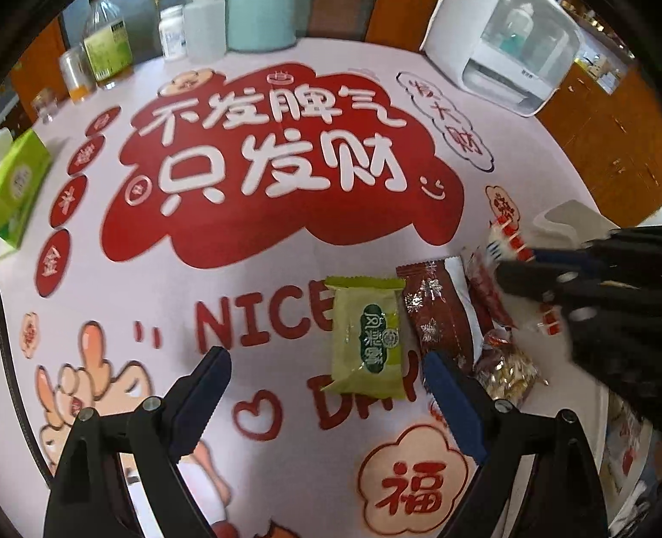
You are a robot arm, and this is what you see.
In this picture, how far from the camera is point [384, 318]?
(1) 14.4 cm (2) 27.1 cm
1
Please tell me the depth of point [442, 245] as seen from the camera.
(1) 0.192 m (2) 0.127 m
1
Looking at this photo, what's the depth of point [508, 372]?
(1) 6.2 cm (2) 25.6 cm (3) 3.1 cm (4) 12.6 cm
4
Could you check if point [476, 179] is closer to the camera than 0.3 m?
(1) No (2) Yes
2
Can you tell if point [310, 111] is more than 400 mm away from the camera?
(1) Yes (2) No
2
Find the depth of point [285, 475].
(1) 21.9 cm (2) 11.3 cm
2
